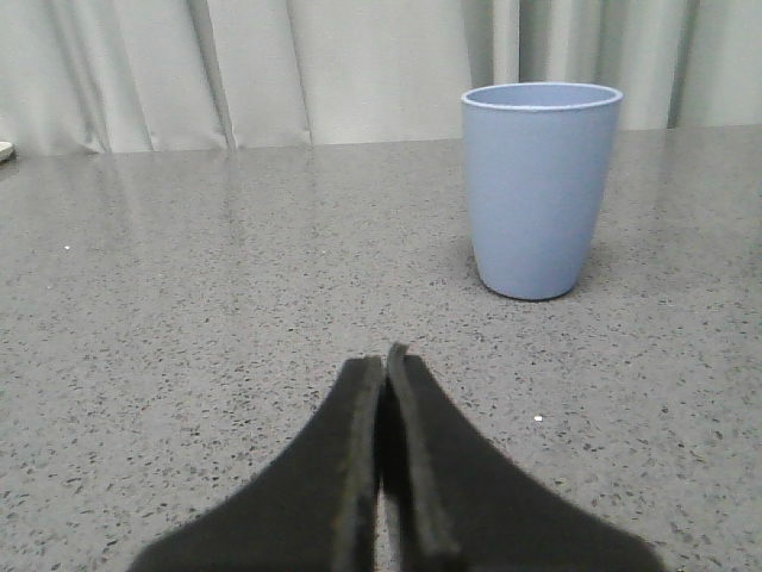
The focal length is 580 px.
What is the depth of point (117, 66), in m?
0.639
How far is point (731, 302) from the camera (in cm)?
30.5
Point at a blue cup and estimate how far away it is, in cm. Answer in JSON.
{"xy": [542, 190], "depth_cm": 27.9}
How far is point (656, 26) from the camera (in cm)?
63.2
